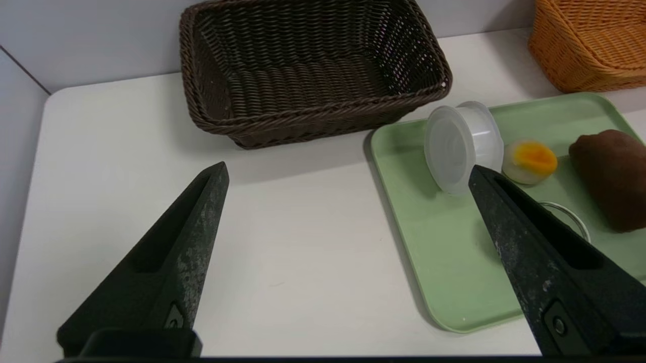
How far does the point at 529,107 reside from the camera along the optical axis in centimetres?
48.7

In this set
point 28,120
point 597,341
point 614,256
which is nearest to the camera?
point 597,341

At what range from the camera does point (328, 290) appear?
358 mm

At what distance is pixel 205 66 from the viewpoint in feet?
1.313

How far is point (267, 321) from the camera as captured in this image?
34.2cm

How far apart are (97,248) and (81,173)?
0.365ft

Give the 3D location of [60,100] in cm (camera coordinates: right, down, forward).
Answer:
(-37.9, -12.1, 46.6)

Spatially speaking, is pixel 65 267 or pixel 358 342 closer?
pixel 358 342

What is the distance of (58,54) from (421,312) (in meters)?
0.561

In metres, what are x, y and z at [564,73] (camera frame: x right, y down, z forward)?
(0.363, -0.165, 0.482)

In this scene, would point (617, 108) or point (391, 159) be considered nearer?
point (391, 159)

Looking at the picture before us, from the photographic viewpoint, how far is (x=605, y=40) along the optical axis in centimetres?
54.3

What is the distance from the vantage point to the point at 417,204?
1.335 feet

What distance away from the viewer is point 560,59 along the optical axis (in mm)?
478

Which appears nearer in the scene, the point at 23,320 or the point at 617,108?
the point at 23,320

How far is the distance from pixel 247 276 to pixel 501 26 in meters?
0.582

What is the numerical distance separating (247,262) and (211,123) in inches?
6.23

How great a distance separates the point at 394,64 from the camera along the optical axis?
1.527 feet

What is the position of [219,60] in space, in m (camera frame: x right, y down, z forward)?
(-0.142, -0.171, 0.450)

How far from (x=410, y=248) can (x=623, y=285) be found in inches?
12.49

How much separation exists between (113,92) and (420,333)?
52.2 cm

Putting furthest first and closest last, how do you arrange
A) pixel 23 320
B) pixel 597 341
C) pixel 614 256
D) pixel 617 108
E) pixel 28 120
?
pixel 617 108 → pixel 28 120 → pixel 614 256 → pixel 23 320 → pixel 597 341

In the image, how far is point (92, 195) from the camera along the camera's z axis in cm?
39.9
